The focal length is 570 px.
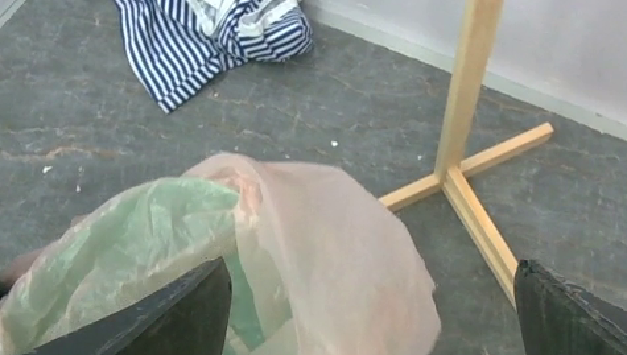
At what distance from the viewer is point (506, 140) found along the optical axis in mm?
637

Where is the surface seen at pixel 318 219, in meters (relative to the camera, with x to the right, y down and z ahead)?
(0.004, 0.022, 0.294)

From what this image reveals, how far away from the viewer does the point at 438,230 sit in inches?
23.47

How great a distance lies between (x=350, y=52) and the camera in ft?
2.341

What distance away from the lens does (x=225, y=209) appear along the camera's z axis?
0.340m

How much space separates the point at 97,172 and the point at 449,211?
395mm

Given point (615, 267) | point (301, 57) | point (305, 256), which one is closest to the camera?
point (305, 256)

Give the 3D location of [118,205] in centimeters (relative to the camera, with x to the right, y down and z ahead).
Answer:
(-11.3, 1.7, 34.9)

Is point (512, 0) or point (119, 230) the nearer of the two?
point (119, 230)

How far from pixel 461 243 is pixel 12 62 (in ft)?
1.929

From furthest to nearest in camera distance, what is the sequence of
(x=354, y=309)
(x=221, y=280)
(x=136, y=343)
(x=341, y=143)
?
(x=341, y=143), (x=354, y=309), (x=221, y=280), (x=136, y=343)

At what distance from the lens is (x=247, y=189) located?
33.2 cm

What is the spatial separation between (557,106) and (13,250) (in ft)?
2.050

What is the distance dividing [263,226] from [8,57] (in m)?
0.588

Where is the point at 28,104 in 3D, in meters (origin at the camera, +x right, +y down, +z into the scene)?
(-0.335, -0.085, 0.722)

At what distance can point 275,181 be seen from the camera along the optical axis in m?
0.322

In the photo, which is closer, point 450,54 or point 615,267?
point 615,267

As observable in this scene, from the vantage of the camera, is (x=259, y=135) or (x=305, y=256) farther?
(x=259, y=135)

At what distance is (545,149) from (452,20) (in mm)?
185

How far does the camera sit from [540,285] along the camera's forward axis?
121 millimetres

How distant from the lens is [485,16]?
38.2 centimetres

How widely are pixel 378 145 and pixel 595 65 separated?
10.03 inches

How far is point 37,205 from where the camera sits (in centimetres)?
65.9
